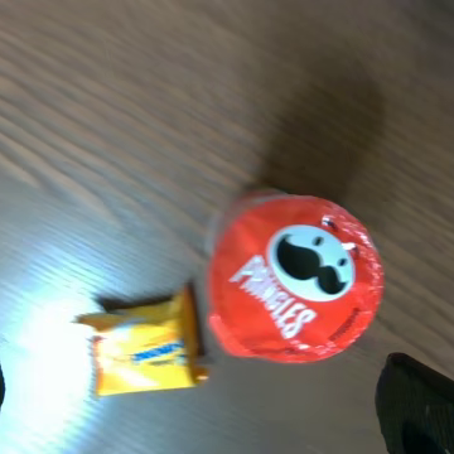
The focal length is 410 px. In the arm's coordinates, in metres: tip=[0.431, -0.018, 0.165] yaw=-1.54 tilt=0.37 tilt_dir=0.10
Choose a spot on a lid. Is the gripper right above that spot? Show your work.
Lid: pixel (294, 266)
Where the gripper would land: (192, 255)
Offset right in the image ≈ 0.042 m
Offset up in the image ≈ 0.011 m (measured in the arm's xy plane; from this camera angle, the point appears below the landing spot)
Image right, in the arm's axes = (cos(yaw), sin(yaw)) = (cos(-1.54), sin(-1.54)) = (0.031, -1.000)
Image up, in the arm's axes = (-sin(yaw), cos(yaw)) = (1.000, 0.031)
Move = offset right × image right + offset up × image up = 0.042 × (0.031, -1.000) + 0.011 × (1.000, 0.031) = (0.012, -0.042) m
Target = tip + move = (0.431, -0.018) + (0.012, -0.042) = (0.443, -0.060) m
Distance to move = √(0.012² + (-0.042)²) = 0.044 m
Lined up (within 0.02 m)? 0.044 ≥ 0.02, so no
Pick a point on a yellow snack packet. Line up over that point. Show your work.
Yellow snack packet: pixel (146, 339)
Where the gripper would land: (192, 255)
Offset right in the image ≈ -0.026 m
Offset up in the image ≈ -0.048 m
Image right, in the arm's axes = (cos(yaw), sin(yaw)) = (cos(-1.54), sin(-1.54)) = (0.031, -1.000)
Image up, in the arm's axes = (-sin(yaw), cos(yaw)) = (1.000, 0.031)
Move = offset right × image right + offset up × image up = -0.026 × (0.031, -1.000) + (-0.048) × (1.000, 0.031) = (-0.049, 0.025) m
Target = tip + move = (0.431, -0.018) + (-0.049, 0.025) = (0.382, 0.007) m
Distance to move = √((-0.049)² + 0.025²) = 0.055 m
Already lined up (within 0.02 m)? 0.055 ≥ 0.02, so no
